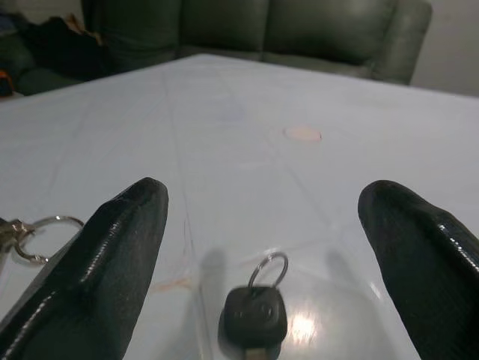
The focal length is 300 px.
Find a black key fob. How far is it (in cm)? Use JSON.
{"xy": [254, 316], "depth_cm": 14.7}
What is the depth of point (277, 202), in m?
0.26
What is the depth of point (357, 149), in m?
0.37
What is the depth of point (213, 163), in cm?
31.2
